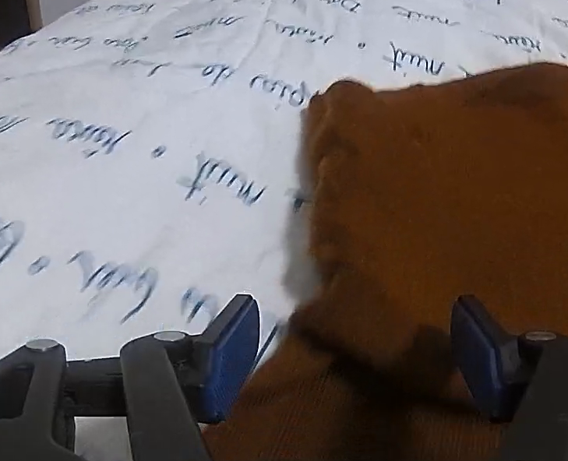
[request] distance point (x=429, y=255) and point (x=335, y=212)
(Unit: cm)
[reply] 3.5 cm
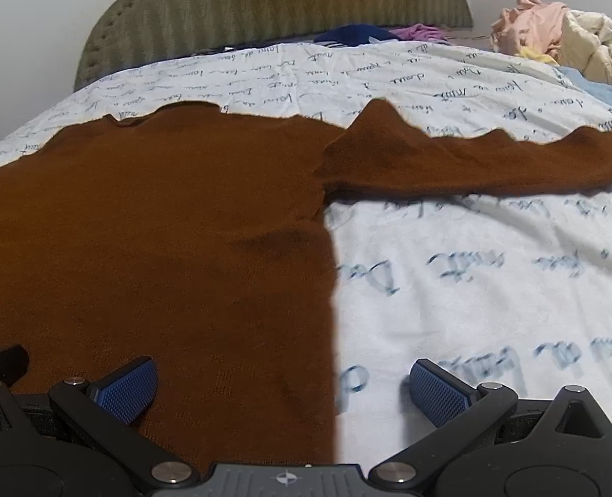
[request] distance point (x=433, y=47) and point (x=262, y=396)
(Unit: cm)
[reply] 72.0 cm
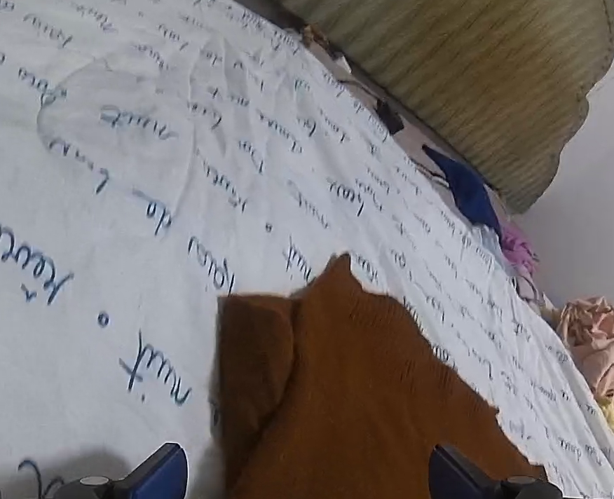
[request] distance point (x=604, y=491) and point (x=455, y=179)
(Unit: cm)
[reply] 83.7 cm
